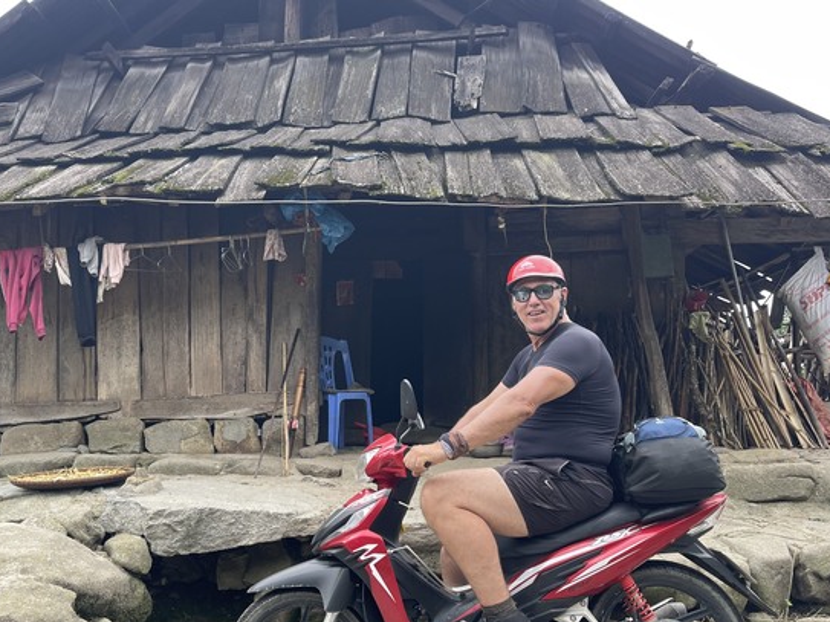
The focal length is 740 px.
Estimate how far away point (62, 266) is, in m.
6.89
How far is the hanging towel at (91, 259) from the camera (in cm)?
680.9
